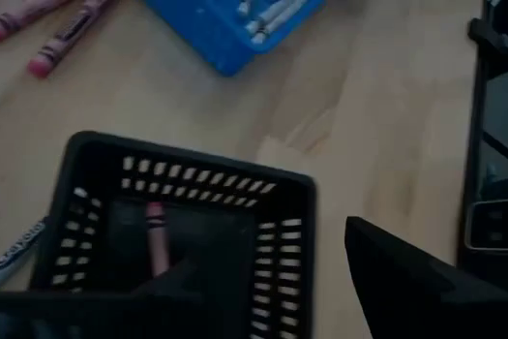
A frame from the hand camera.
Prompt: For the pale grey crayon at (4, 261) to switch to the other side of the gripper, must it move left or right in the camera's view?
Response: right

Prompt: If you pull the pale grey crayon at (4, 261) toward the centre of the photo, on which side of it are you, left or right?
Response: right

